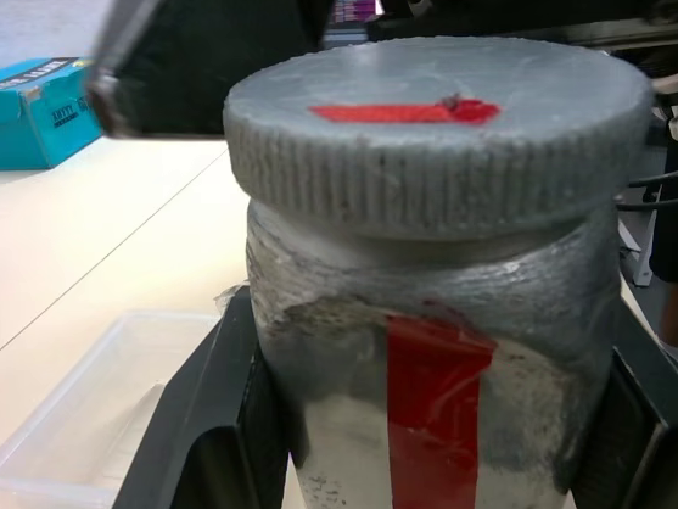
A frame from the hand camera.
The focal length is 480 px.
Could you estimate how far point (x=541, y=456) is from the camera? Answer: 0.06 metres
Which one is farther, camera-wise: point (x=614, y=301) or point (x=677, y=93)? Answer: point (x=677, y=93)
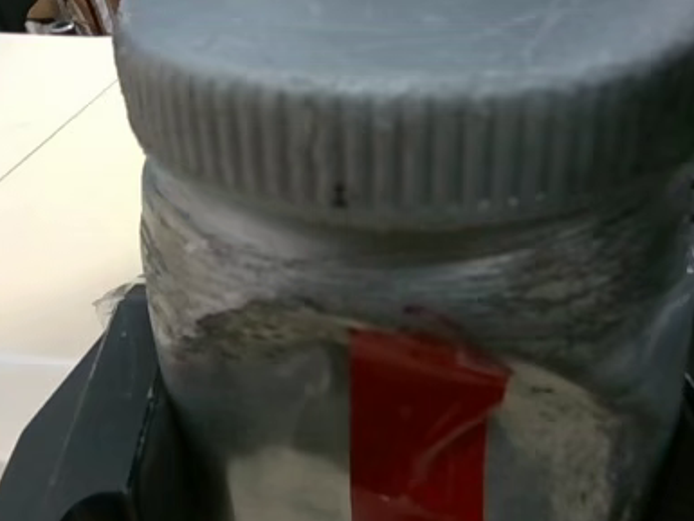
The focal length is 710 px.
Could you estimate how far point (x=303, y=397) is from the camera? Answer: 0.06 metres
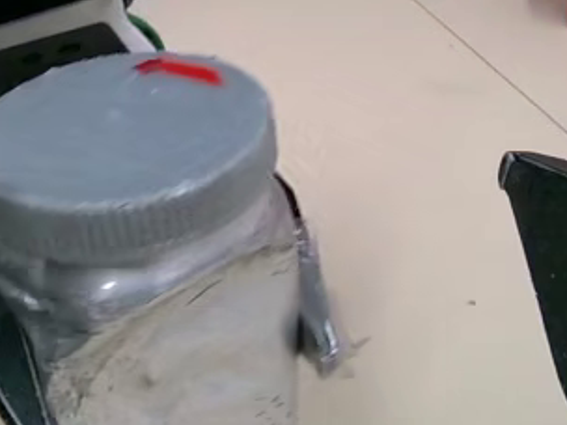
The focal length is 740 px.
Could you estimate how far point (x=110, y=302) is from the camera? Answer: 0.10 metres
